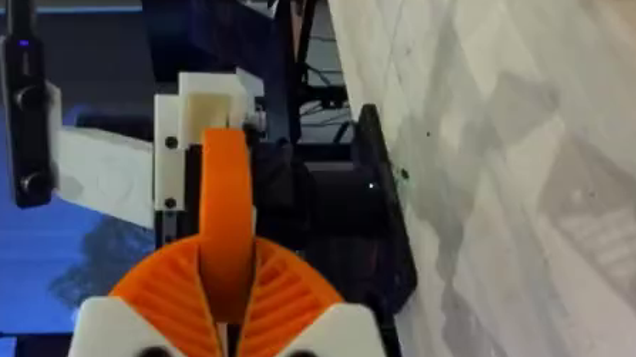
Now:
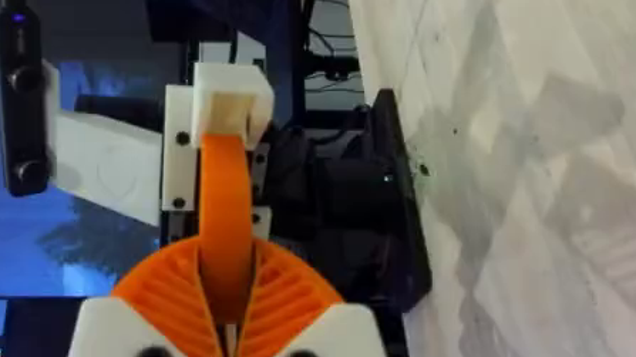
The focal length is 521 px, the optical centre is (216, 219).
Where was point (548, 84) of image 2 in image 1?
[500, 81]
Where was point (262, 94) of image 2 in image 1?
[237, 95]
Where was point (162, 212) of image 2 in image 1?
[156, 213]
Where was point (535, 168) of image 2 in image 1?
[495, 158]
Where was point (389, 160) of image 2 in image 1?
[374, 169]
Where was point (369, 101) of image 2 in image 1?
[355, 117]
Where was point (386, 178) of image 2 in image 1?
[371, 185]
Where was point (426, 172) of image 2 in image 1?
[406, 176]
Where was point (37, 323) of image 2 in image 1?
out of view
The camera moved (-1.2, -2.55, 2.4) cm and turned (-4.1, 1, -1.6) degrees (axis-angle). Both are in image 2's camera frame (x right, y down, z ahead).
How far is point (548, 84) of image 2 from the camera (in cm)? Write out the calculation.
In image 1: (500, 81)
Lens distortion: small
Corrected for the turn = (500, 81) rotated by (4.1, -1, 1.6) degrees = (498, 50)
Parallax in x = 498 - 548 = -50 px
Pixels from centre = 498 - 216 = 282 px
Depth = (focal length * move right - pixels from centre * move ahead) / parallax = (521 * (-1.2) - 282 * 2.4) / (-50) = (-625.2 - 676.8) / (-50) = -1302 / (-50) = 26.0 cm
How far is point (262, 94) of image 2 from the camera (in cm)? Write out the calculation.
In image 1: (237, 95)
Lens distortion: small
Corrected for the turn = (237, 95) rotated by (4.1, -1, 1.6) degrees = (232, 55)
Parallax in y = 55 - 94 = -39 px
Pixels from centre = 55 - 219 = -164 px
Depth = (focal length * move down - pixels from centre * move ahead) / parallax = (521 * (-2.55) - (-164) * 2.4) / (-39) = (-1328.55 - (-393.6)) / (-39) = -934.95 / (-39) = 24.0 cm
